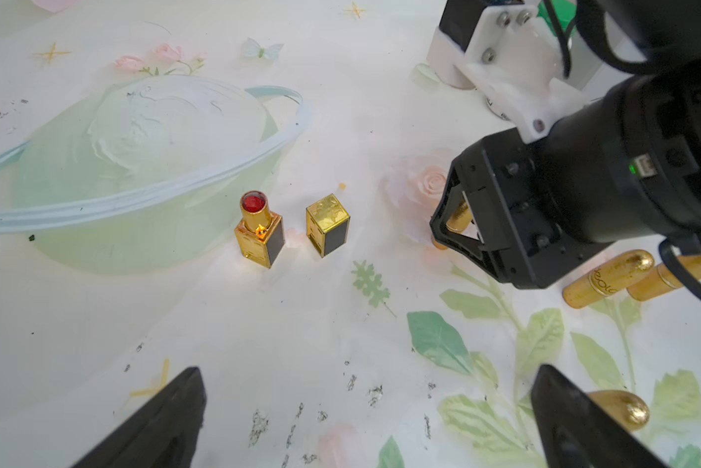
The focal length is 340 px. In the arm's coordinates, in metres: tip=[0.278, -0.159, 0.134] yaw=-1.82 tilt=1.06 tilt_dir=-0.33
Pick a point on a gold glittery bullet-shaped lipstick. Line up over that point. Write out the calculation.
Gold glittery bullet-shaped lipstick: at (259, 231)
Spot straight below the gripper: (343, 413)
Offset right in the picture ≈ -0.060 m
Offset up in the picture ≈ 0.092 m
Picture right, in the arm's axes = (cos(yaw), sin(yaw)) = (cos(-1.82), sin(-1.82)) = (-0.247, -0.969)
Picture up, in the arm's axes = (-sin(yaw), cos(yaw)) = (0.969, -0.247)
Move = offset right × picture right + offset up × picture up = -0.060 × (-0.247, -0.969) + 0.092 × (0.969, -0.247) = (0.104, 0.035) m
Goal = tip + move = (0.278, -0.159) + (0.104, 0.035) = (0.382, -0.124) m
Length of the move = √(0.104² + 0.035²) = 0.110 m
Lined up already (within 0.02 m)? 0.110 ≥ 0.02, so no
